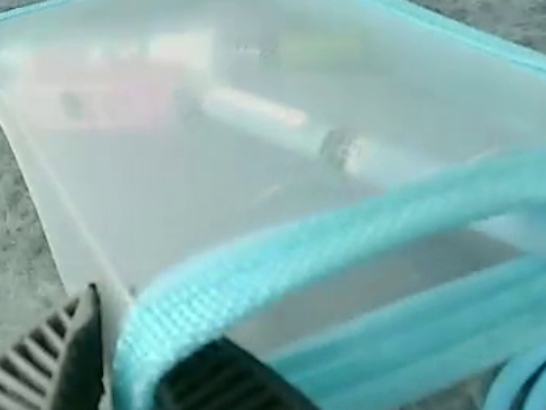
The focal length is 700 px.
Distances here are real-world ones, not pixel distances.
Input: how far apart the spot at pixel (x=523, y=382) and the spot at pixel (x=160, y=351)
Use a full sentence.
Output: Measured point to point, the spot at pixel (x=523, y=382) and the spot at pixel (x=160, y=351) are 11.6 centimeters apart.
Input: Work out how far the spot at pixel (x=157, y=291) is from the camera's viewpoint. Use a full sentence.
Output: In camera coordinates, the spot at pixel (x=157, y=291) has a depth of 10.3 centimeters.
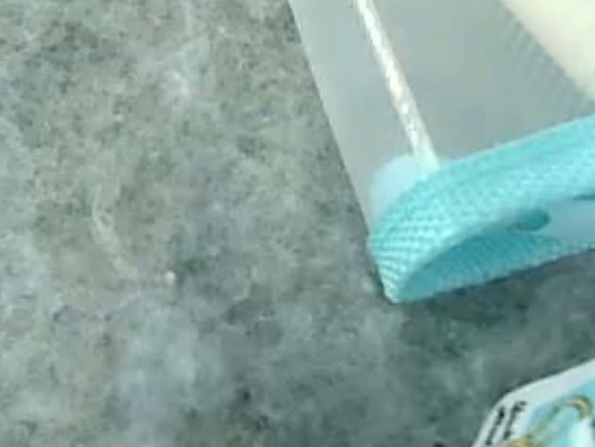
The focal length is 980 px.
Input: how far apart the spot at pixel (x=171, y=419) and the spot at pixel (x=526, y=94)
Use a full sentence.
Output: Measured point to point, the spot at pixel (x=171, y=419) and the spot at pixel (x=526, y=94) are 7.4 centimeters apart.
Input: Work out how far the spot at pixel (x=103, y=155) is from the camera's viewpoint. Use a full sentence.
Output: In camera coordinates, the spot at pixel (x=103, y=155) has a depth of 15.8 centimeters.
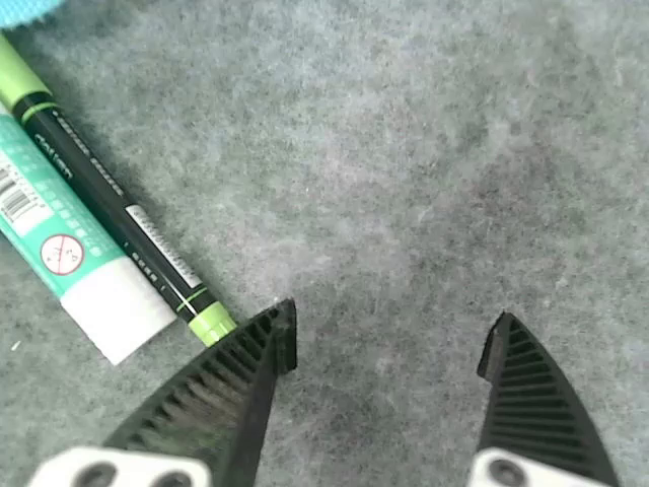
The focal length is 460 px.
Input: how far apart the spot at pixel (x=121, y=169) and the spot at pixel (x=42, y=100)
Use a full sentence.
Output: Measured point to point, the spot at pixel (x=121, y=169) and the spot at pixel (x=42, y=100) are 3.1 centimeters apart.
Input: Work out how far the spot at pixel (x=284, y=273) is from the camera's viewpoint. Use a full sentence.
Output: In camera coordinates, the spot at pixel (x=284, y=273) has a depth of 16.5 centimeters.
